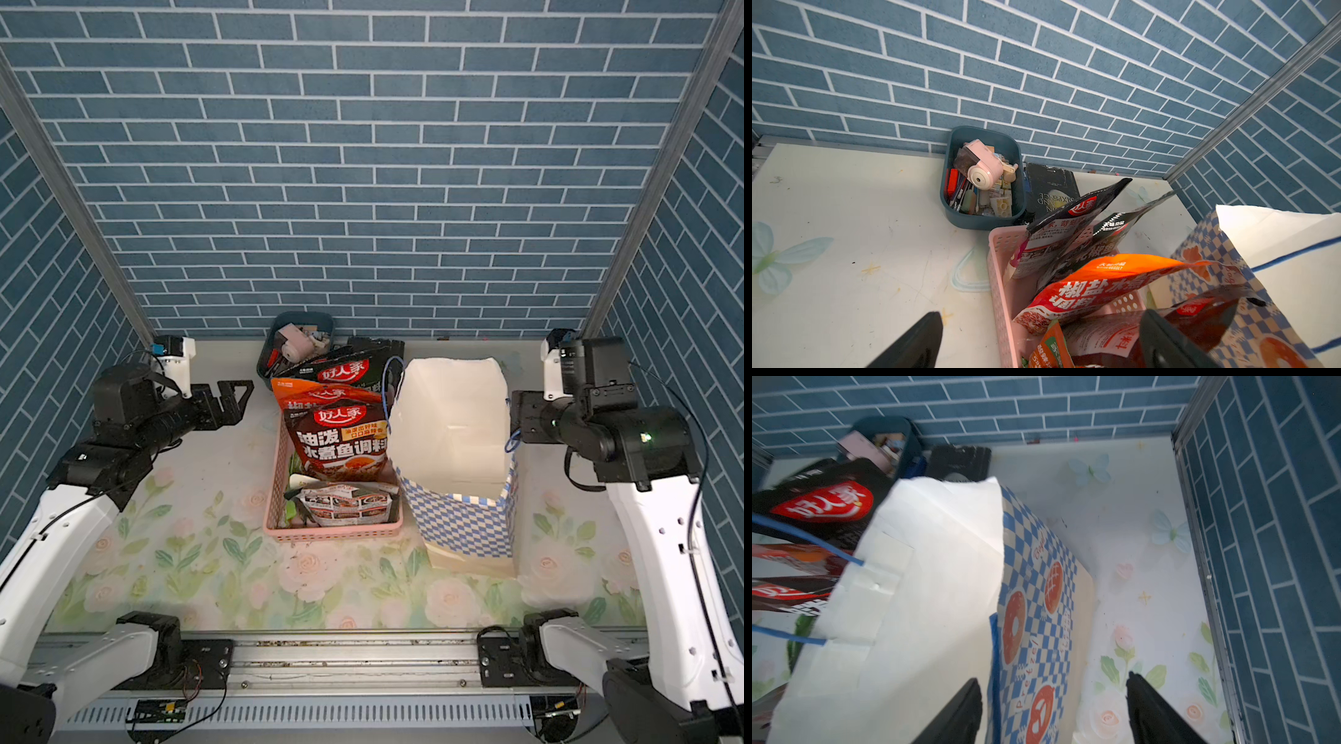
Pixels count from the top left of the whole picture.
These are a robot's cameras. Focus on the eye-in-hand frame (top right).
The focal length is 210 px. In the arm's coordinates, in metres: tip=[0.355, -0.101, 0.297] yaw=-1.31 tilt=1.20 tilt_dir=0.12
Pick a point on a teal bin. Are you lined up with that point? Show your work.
Teal bin: at (982, 219)
Going straight down, the gripper lands at: (968, 363)
Offset right in the picture ≈ -0.025 m, ignoring height (the point only appears right of the landing spot because of the viewpoint)
Offset up in the picture ≈ 0.199 m
Picture right, in the arm's axes = (cos(yaw), sin(yaw)) = (cos(-1.31), sin(-1.31)) = (0.258, -0.966)
Picture up, in the arm's axes = (-sin(yaw), cos(yaw)) = (0.966, 0.258)
Move = offset right * picture right + offset up * picture up = -0.025 * (0.258, -0.966) + 0.199 * (0.966, 0.258) = (0.186, 0.075) m
New position = tip + move = (0.355, -0.101) + (0.186, 0.075) = (0.541, -0.026) m
Distance to move = sqrt(0.186^2 + 0.075^2) = 0.201 m
Lined up (within 0.02 m)? 0.201 >= 0.02, so no
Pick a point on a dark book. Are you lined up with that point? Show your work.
Dark book: at (1051, 191)
Going straight down, the gripper lands at: (968, 363)
Offset right in the picture ≈ 0.130 m
Offset up in the picture ≈ 0.332 m
Picture right, in the arm's axes = (cos(yaw), sin(yaw)) = (cos(-1.31), sin(-1.31)) = (0.258, -0.966)
Picture up, in the arm's axes = (-sin(yaw), cos(yaw)) = (0.966, 0.258)
Move = offset right * picture right + offset up * picture up = 0.130 * (0.258, -0.966) + 0.332 * (0.966, 0.258) = (0.354, -0.040) m
New position = tip + move = (0.355, -0.101) + (0.354, -0.040) = (0.709, -0.141) m
Distance to move = sqrt(0.354^2 + (-0.040)^2) = 0.356 m
Lined up (within 0.02 m)? 0.356 >= 0.02, so no
